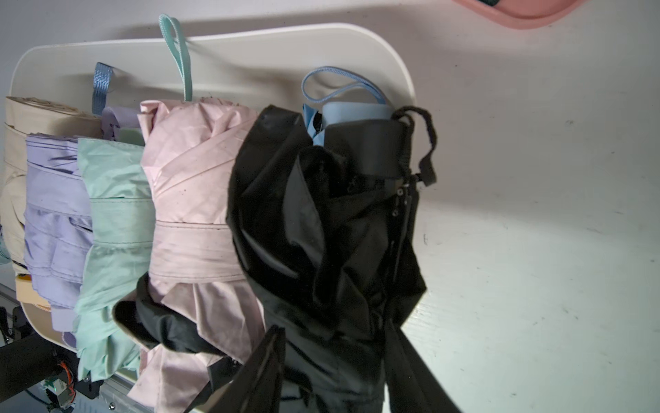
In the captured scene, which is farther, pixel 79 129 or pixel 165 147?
pixel 79 129

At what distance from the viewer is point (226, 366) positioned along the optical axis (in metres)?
0.142

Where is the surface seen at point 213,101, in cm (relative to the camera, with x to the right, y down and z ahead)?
(-6.7, -5.5, 13.2)

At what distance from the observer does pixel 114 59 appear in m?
0.201

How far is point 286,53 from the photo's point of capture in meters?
0.154

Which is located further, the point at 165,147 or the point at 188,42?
the point at 188,42

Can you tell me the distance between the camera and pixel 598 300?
0.163m

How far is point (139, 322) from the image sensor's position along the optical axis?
0.127 metres

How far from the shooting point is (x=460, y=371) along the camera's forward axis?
0.631 feet

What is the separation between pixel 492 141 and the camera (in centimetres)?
17.4

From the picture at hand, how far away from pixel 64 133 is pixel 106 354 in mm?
170

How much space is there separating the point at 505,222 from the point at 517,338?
0.279ft

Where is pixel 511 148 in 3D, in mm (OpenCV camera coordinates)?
(133, -39, 171)

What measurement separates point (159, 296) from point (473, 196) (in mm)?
218

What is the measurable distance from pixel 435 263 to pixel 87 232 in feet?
0.909

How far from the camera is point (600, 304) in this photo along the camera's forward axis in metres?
0.163
